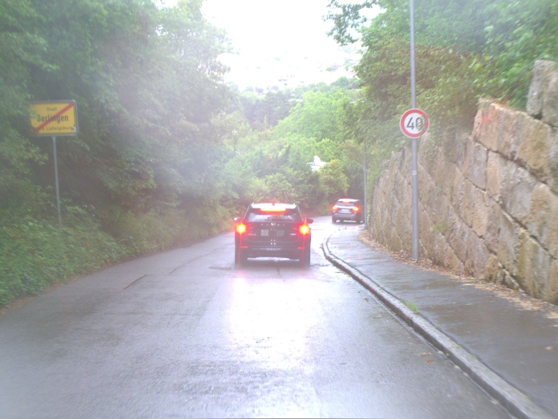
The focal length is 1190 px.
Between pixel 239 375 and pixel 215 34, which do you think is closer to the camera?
pixel 239 375

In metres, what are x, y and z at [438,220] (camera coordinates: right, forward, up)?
(3.29, 24.60, -0.23)

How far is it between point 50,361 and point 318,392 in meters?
2.84

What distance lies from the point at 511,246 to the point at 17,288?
22.9 feet

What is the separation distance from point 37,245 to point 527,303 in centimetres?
715

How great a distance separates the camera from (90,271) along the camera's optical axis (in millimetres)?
22007

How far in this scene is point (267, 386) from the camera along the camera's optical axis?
9427mm

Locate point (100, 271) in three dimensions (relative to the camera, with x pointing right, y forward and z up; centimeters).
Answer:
(-334, 2239, -115)

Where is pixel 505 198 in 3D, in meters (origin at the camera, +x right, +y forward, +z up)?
(3.37, 17.74, 0.16)

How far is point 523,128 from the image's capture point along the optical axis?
16620mm

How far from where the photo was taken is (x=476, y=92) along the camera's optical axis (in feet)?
68.6

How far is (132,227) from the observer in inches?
1192

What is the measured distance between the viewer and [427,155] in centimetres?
2824

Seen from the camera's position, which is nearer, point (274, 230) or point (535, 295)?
point (535, 295)

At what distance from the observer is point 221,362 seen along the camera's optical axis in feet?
34.6

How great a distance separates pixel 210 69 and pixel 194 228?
271 inches

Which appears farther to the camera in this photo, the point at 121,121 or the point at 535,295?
the point at 121,121

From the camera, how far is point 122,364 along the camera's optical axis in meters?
10.6

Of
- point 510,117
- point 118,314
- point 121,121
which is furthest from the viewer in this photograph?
point 121,121

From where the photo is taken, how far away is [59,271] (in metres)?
19.0

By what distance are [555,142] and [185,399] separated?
743cm

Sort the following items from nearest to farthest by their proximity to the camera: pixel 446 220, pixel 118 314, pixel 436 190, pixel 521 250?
pixel 118 314 → pixel 521 250 → pixel 446 220 → pixel 436 190

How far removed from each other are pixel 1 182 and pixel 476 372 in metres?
11.0
